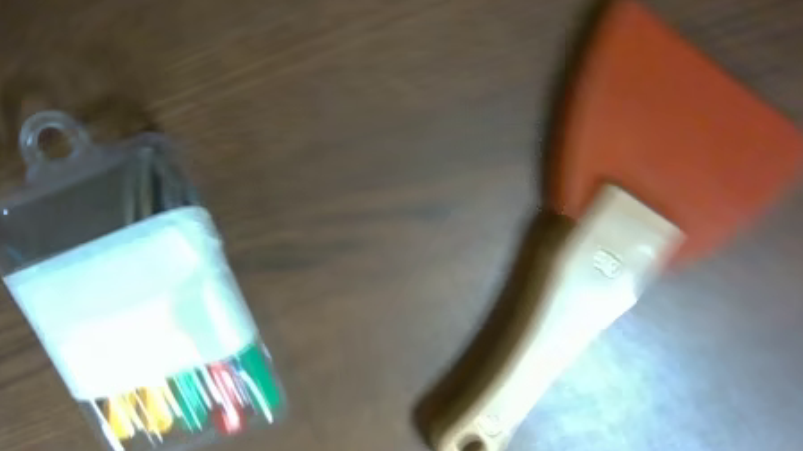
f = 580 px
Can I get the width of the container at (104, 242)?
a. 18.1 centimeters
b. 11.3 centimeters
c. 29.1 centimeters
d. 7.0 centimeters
d
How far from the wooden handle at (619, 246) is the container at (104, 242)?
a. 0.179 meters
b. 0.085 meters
a
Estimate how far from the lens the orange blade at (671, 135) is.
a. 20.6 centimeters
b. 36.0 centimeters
a
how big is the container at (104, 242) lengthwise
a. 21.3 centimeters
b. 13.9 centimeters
b
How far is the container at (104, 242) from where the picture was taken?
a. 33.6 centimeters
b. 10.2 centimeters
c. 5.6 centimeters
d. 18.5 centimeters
d
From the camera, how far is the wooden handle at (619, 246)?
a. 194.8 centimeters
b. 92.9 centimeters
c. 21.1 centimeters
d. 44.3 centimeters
c
